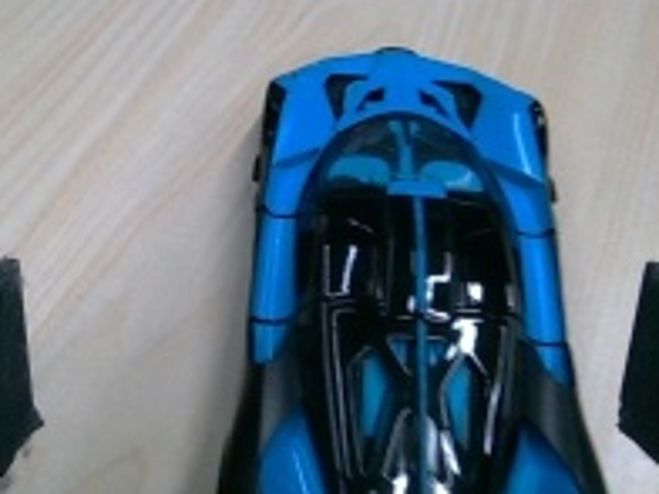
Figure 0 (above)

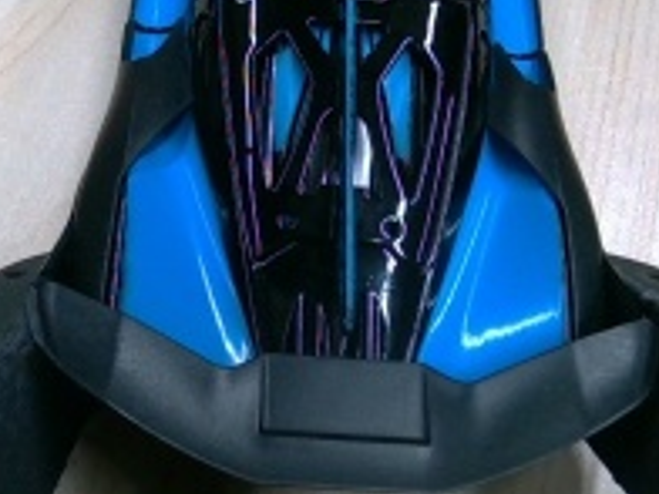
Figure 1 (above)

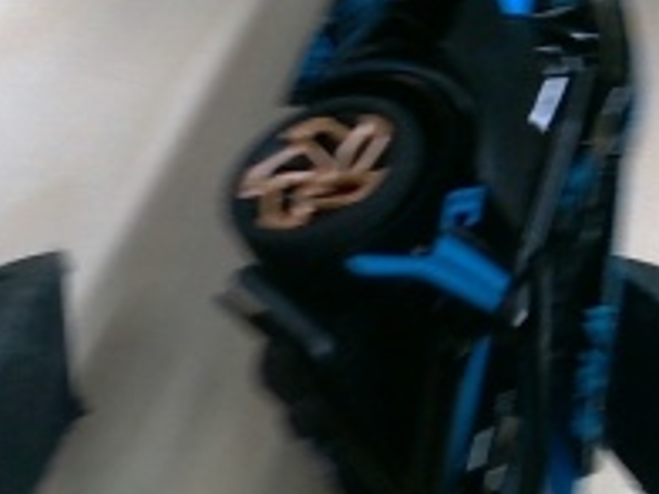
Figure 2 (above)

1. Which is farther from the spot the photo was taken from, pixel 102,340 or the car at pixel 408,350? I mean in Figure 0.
pixel 102,340
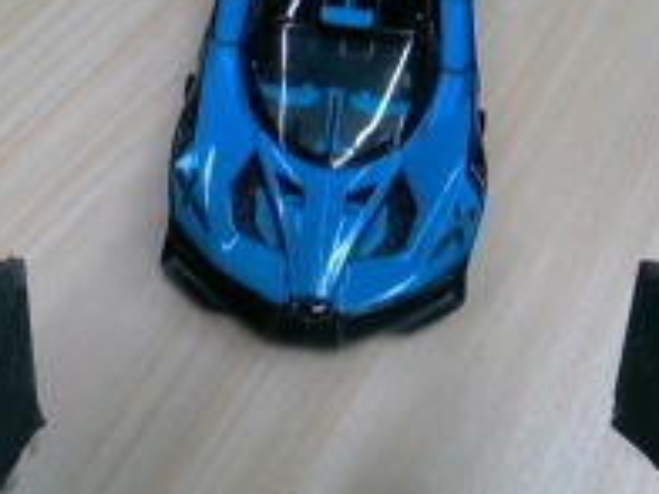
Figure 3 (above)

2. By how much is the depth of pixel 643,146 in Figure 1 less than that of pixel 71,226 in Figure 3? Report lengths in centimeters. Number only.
3.3
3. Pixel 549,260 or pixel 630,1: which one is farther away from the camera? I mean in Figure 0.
pixel 630,1
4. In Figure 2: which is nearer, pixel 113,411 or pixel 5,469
pixel 5,469
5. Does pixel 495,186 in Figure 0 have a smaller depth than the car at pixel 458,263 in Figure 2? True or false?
false
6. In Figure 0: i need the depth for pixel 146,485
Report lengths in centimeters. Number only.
14.7
